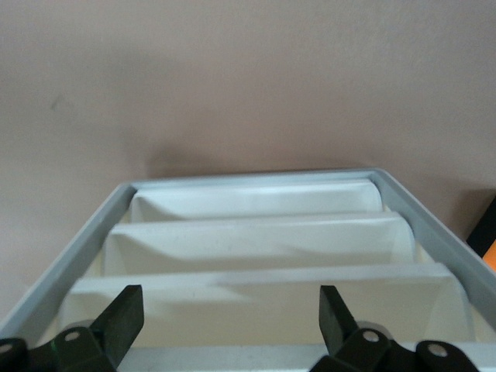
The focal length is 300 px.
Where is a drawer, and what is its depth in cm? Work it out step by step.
Pixel: (233, 310)
Opposite edges: (61, 310), (466, 301)
Apparent span = √((466 − 61)² + (310 − 301)²) = 405 px
Real span ≈ 25.4 cm
Distance from the camera = focal length × real span ÷ apparent span = 300 × 25.4 ÷ 405 = 18.8 cm
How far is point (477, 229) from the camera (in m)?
0.349
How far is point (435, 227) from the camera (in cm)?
22.4
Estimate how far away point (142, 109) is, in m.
0.307
